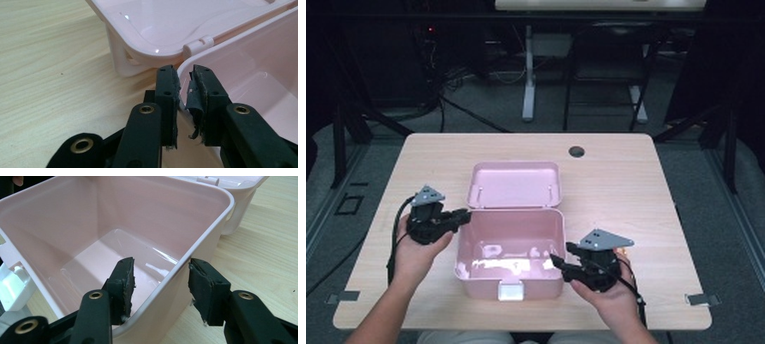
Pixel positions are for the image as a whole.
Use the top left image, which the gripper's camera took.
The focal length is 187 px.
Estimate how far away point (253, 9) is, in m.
0.198
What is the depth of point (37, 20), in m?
0.282
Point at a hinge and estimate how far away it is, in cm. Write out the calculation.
Position in the image: (198, 45)
Edge pixels: (183, 53), (213, 39)
Size in pixels = √((213 − 183)² + (53 − 39)²) = 33 px
Real size ≈ 2.4 cm
Distance from the camera = focal length × real size ÷ size in pixels = 187 × 2.4 ÷ 33 = 13.6 cm
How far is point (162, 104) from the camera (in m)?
0.078
